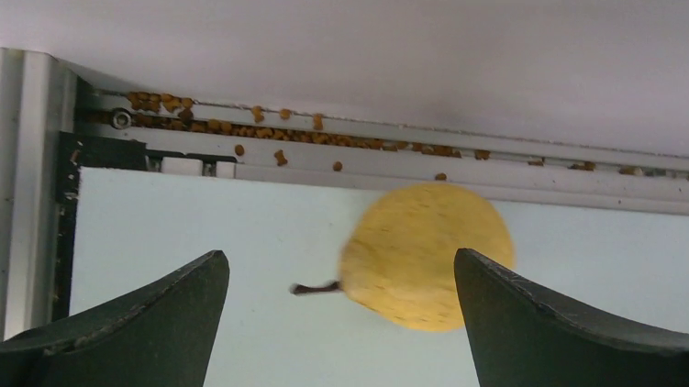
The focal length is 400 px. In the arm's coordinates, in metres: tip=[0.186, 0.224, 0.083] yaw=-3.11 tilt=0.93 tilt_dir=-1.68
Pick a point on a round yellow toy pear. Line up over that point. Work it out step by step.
Round yellow toy pear: pixel (426, 258)
Going straight down, the gripper lands at: (316, 252)
Gap right in the picture ≈ 0.045 m
Gap up in the picture ≈ -0.001 m
Picture right, in the arm's axes = (cos(yaw), sin(yaw)) = (cos(-3.11), sin(-3.11)) = (-1.000, -0.032)
Picture up, in the arm's axes = (-sin(yaw), cos(yaw)) = (0.032, -1.000)
Move = gap right × picture right + gap up × picture up = 0.045 × (-1.000, -0.032) + (-0.001) × (0.032, -1.000) = (-0.045, 0.000) m
New position = tip + move = (0.186, 0.224) + (-0.045, 0.000) = (0.141, 0.224) m
Length of the move = √((-0.045)² + 0.000²) = 0.045 m
Lined up already (within 0.02 m)? 0.045 ≥ 0.02, so no
